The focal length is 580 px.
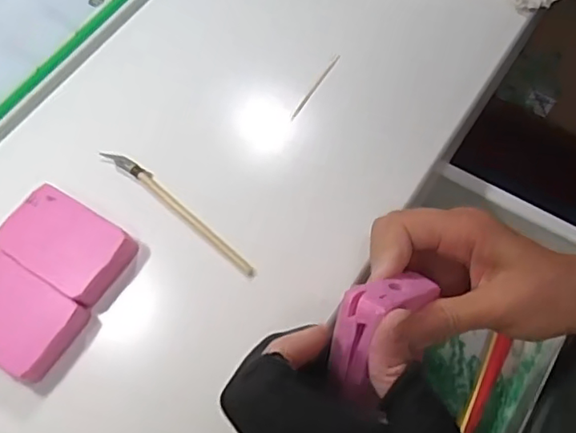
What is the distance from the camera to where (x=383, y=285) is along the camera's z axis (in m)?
0.279

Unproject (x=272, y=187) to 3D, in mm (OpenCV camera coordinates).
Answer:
(-17, -42, 822)

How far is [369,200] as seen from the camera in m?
0.847

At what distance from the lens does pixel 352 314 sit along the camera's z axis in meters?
0.267

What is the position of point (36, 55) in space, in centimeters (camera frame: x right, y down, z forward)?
(-17.3, -11.3, 42.8)

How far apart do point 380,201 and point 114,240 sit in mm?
554

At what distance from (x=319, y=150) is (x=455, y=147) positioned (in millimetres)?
420

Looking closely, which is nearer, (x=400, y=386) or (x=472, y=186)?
(x=400, y=386)

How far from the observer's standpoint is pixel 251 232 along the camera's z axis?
83.6cm

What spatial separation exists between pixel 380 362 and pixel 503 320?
0.230 feet

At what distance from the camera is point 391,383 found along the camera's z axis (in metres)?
0.253

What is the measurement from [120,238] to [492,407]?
27.4 centimetres

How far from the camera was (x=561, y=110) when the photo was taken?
68.8 cm

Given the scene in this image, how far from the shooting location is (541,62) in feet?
2.200

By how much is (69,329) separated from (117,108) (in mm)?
438

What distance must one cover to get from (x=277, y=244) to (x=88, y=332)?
1.682 feet

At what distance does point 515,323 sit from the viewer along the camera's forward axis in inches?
10.97

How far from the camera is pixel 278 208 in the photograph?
0.836 m

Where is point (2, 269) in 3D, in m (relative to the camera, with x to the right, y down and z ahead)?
(-0.158, 0.029, 0.353)
